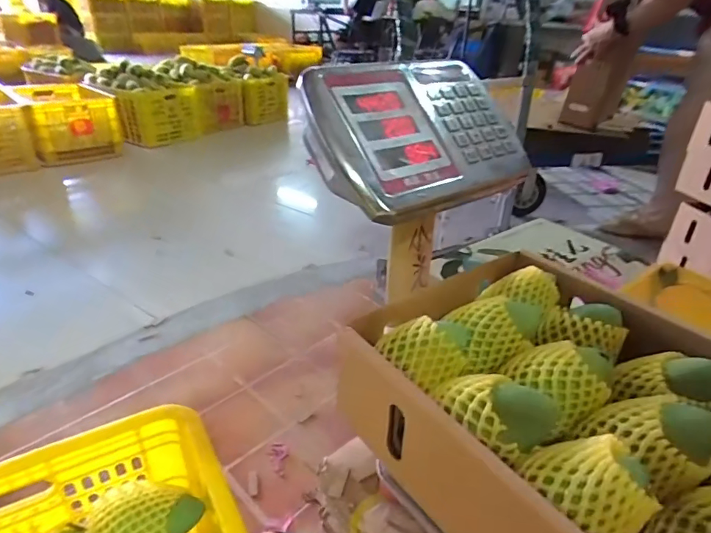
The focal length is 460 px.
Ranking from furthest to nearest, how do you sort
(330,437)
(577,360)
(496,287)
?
(330,437), (496,287), (577,360)

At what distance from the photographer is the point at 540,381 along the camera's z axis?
38.3 cm

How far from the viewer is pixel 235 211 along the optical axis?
1.572 metres

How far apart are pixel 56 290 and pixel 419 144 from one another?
1278 mm

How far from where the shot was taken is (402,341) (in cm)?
41.1

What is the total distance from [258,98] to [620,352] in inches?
104.99

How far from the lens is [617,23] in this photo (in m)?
1.429

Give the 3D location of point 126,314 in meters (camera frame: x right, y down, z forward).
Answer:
(-0.624, 0.131, 1.242)

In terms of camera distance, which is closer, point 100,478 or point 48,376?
point 100,478

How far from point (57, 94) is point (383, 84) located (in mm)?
2589

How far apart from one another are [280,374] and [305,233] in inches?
27.77

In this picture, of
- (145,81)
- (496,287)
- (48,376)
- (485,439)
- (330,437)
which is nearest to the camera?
(485,439)

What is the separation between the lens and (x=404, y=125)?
439mm

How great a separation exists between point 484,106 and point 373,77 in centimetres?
14.0

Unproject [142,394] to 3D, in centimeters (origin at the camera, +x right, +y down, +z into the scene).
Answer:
(-44.2, 26.6, 94.4)

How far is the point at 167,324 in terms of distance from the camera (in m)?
1.175

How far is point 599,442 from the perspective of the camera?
1.020 ft

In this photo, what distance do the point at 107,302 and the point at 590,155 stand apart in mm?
1686

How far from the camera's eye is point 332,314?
1.214 m

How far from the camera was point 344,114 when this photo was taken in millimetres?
406

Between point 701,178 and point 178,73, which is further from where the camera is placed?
point 178,73

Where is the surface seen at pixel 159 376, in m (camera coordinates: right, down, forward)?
(-0.431, 0.243, 0.999)

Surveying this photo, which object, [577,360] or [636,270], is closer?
[577,360]
